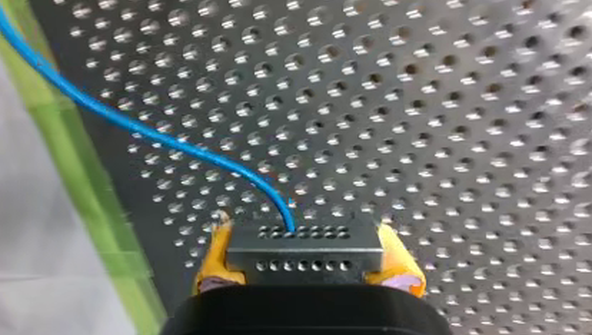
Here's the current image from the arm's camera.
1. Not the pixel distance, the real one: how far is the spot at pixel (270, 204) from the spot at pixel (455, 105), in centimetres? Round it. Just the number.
13
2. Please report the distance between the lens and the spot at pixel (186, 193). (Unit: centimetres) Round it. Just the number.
31
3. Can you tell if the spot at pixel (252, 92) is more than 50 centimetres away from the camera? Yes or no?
No.
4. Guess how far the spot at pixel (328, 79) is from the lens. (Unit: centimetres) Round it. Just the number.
25
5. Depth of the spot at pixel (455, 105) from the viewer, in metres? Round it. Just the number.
0.24
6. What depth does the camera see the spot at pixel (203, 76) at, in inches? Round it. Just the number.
10
